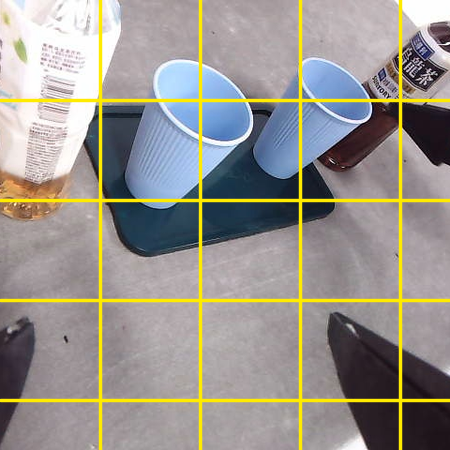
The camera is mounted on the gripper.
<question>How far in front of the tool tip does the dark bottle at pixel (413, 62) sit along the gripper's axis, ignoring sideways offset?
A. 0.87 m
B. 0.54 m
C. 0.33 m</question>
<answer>C.</answer>
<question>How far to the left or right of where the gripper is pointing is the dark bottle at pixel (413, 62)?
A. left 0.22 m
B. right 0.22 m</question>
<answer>B.</answer>
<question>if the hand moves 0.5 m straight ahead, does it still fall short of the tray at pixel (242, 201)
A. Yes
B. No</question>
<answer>B.</answer>
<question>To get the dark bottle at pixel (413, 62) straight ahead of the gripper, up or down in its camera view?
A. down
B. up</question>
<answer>B.</answer>
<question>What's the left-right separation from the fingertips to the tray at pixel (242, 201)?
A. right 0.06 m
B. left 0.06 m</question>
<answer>A.</answer>
